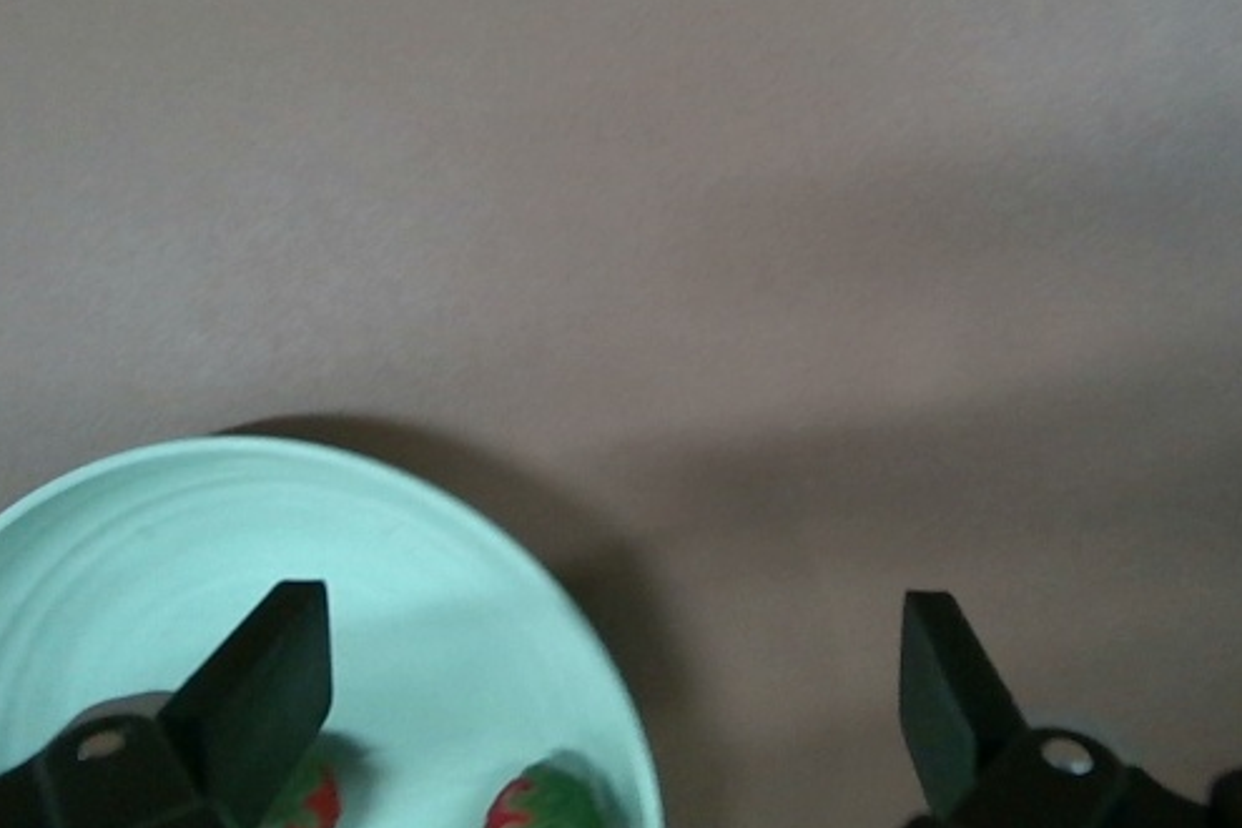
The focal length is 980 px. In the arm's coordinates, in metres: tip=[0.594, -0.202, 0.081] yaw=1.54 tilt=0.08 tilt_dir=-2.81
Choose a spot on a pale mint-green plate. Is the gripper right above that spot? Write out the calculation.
Pale mint-green plate: at (99, 590)
Going straight down, the gripper lands at: (648, 517)
Offset right in the picture ~ -0.142 m
Offset up in the picture ~ -0.016 m
Picture right, in the arm's axes = (cos(yaw), sin(yaw)) = (cos(1.54), sin(1.54)) = (0.031, 1.000)
Picture up, in the arm's axes = (-sin(yaw), cos(yaw)) = (-1.000, 0.031)
Move = offset right * picture right + offset up * picture up = -0.142 * (0.031, 1.000) + (-0.016) * (-1.000, 0.031) = (0.012, -0.142) m
New position = tip + move = (0.594, -0.202) + (0.012, -0.142) = (0.606, -0.344) m
Distance to move = sqrt(0.012**2 + (-0.142)**2) = 0.143 m
Lined up (within 0.02 m)? 0.143 >= 0.02, so no
